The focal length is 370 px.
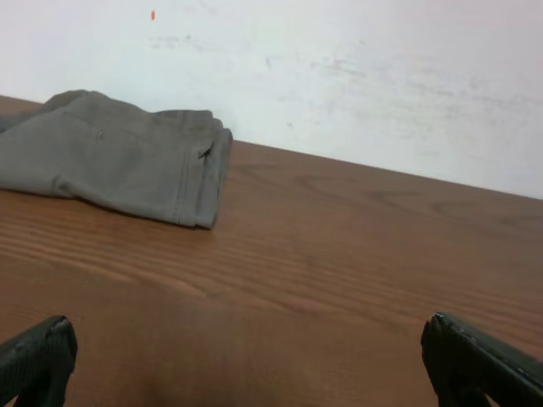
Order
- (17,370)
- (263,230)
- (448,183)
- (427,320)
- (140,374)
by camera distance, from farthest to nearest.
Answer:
(448,183) > (263,230) > (427,320) > (140,374) > (17,370)

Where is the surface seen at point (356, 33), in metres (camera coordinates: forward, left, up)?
(0.504, -0.115, 0.231)

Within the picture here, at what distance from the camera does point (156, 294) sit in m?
0.30

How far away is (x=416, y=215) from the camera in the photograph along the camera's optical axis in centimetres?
50.8

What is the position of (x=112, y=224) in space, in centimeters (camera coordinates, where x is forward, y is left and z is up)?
(36.5, 16.2, -2.1)

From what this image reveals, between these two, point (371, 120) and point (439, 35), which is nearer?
point (439, 35)

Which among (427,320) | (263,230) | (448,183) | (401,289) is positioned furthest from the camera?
(448,183)

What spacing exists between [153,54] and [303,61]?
217mm

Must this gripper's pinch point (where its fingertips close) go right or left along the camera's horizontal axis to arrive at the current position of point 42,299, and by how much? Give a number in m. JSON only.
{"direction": "left", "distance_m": 0.172}

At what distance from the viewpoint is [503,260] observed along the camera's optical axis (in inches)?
17.98

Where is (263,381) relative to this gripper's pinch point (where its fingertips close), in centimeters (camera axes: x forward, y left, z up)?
(16.3, 0.0, -9.2)

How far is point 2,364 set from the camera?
6.6cm

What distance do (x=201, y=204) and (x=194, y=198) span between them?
0.01 m

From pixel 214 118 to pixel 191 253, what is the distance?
10.29 inches

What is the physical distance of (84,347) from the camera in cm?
24.9

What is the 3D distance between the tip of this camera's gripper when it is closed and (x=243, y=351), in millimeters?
196

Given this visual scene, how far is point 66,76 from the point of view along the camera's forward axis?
54.3 cm

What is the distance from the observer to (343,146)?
592mm

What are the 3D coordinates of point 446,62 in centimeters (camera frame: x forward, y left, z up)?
(52.3, -24.2, 19.6)

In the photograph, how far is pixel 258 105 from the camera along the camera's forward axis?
560 mm

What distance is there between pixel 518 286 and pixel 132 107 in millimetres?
541

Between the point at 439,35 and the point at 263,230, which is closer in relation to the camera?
the point at 263,230

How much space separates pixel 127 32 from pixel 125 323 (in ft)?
1.37

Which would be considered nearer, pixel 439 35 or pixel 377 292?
pixel 377 292

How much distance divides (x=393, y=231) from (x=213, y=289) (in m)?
0.25

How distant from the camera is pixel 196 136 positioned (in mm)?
491

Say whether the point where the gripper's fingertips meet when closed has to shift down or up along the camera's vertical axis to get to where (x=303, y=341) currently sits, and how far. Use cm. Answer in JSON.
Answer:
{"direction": "down", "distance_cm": 7.7}
